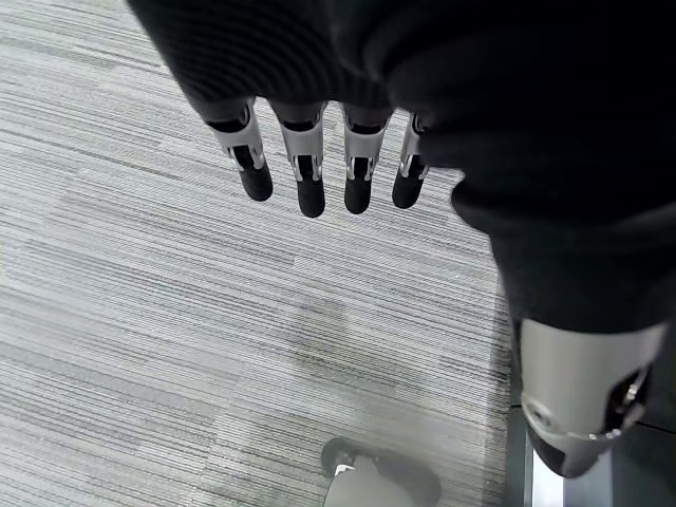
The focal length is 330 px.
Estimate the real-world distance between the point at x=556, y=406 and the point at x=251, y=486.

around 53.9 centimeters

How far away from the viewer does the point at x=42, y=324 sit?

around 54.3 centimeters

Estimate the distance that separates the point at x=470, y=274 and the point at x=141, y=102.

around 78.3 centimeters

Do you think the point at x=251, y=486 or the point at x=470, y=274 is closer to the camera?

the point at x=251, y=486

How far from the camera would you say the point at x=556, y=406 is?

around 7.4 centimeters

